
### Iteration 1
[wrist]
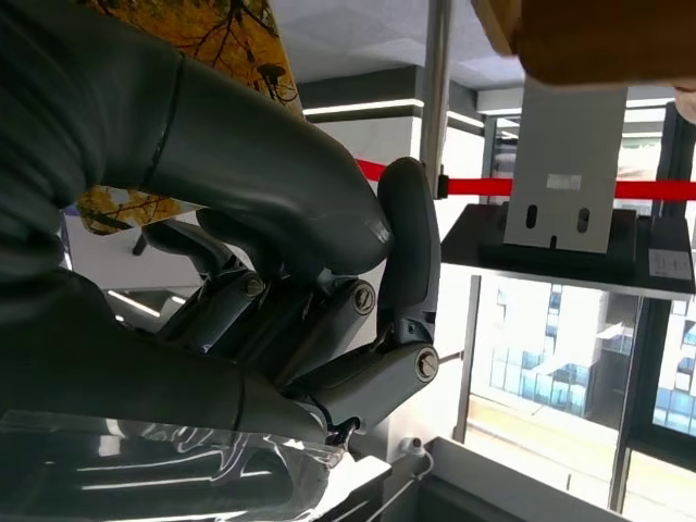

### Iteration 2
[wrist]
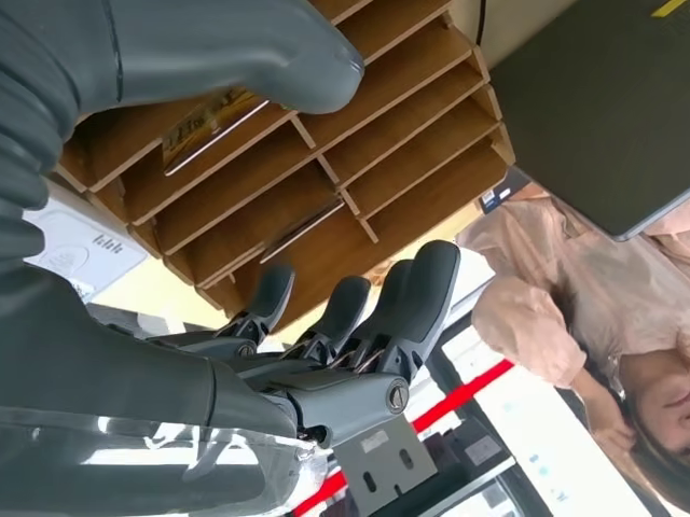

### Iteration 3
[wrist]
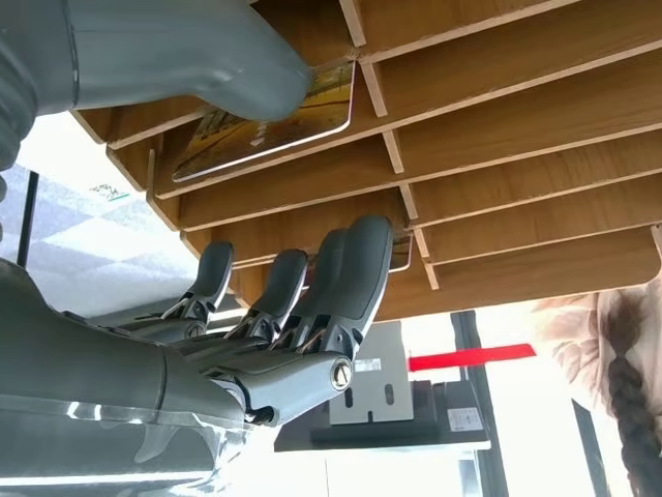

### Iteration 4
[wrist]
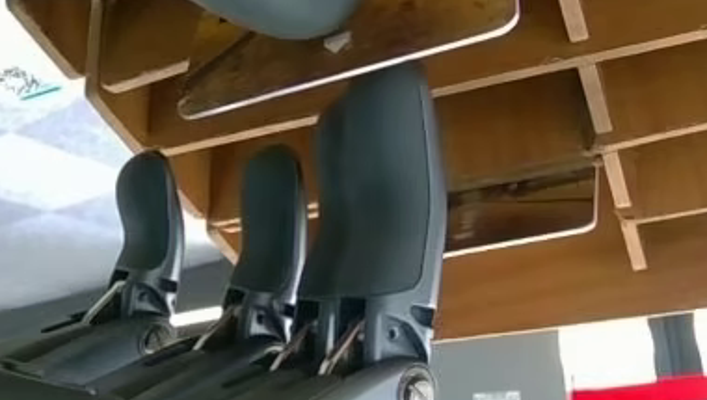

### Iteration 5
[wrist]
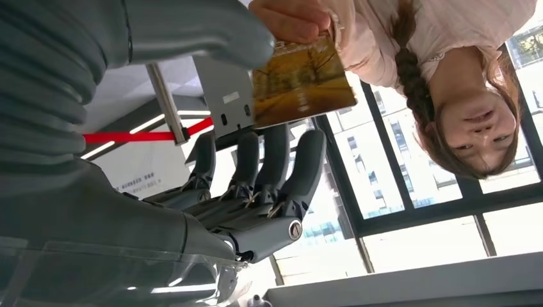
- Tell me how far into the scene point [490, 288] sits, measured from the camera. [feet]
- 8.9 feet
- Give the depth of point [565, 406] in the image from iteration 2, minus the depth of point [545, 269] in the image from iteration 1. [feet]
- 7.2 feet
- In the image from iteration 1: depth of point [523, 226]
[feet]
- 3.1 feet
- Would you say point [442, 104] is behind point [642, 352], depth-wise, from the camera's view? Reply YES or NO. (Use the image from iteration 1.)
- NO
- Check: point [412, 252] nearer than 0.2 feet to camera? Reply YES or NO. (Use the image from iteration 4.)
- NO
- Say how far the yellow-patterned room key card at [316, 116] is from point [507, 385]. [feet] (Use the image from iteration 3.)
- 11.3 feet
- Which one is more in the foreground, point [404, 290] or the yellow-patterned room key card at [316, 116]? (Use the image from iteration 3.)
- The yellow-patterned room key card at [316, 116]
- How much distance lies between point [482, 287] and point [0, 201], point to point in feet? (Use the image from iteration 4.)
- 8.3 feet
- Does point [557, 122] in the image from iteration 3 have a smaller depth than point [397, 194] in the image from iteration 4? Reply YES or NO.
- NO
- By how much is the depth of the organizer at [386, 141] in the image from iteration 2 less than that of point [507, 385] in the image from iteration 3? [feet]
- 9.6 feet
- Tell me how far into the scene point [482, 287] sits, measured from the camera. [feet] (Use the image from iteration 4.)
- 0.7 feet
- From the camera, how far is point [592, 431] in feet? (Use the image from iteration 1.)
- 10.1 feet
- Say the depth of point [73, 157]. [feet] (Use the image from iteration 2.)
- 0.7 feet
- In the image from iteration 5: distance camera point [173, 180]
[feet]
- 9.9 feet
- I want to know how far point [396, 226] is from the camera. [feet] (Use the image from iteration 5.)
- 10.5 feet
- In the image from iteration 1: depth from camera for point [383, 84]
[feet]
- 10.2 feet
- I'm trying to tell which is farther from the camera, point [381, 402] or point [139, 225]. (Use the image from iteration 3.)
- Point [139, 225]
